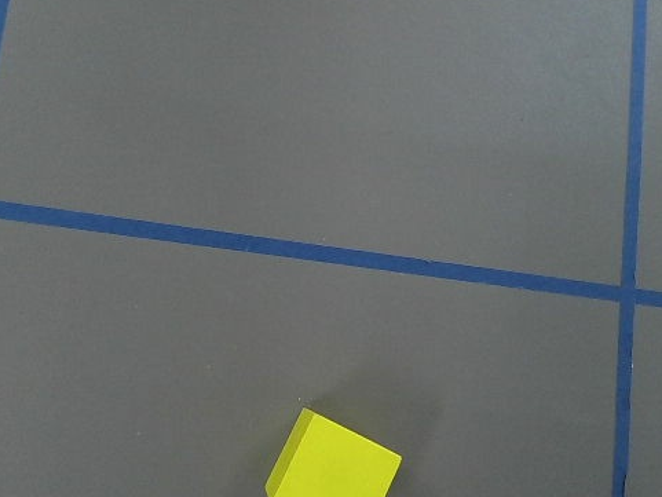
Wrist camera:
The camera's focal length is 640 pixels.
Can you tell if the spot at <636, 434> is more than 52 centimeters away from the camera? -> no
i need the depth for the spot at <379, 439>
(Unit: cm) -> 36.9 centimeters
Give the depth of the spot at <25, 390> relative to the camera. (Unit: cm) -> 34.4 centimeters
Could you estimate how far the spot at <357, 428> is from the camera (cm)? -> 36.8 centimeters
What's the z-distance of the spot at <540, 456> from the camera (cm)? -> 38.2 centimeters
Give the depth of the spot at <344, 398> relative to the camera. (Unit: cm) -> 36.9 centimeters
